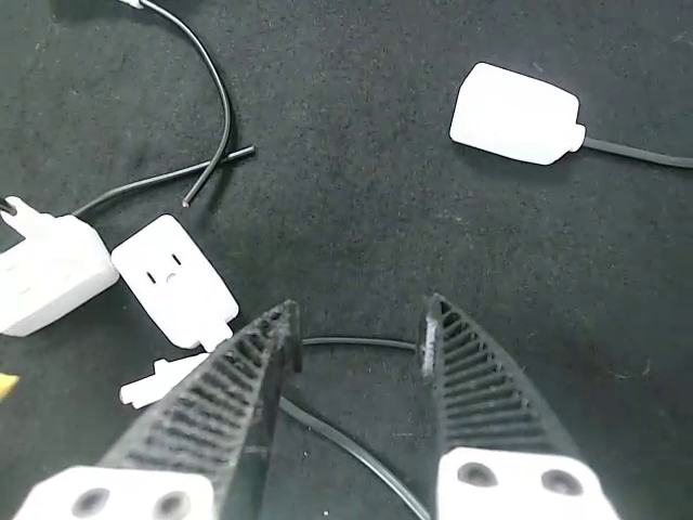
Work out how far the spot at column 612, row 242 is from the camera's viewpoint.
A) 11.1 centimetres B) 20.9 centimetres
B) 20.9 centimetres

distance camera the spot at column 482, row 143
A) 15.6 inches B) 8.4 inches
B) 8.4 inches

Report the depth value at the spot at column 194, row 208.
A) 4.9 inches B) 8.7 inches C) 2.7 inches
B) 8.7 inches

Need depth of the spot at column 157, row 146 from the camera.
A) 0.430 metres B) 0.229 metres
B) 0.229 metres

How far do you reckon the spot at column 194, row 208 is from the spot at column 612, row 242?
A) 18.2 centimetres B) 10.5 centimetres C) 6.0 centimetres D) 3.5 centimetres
A) 18.2 centimetres

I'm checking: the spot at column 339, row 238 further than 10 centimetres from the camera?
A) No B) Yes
B) Yes

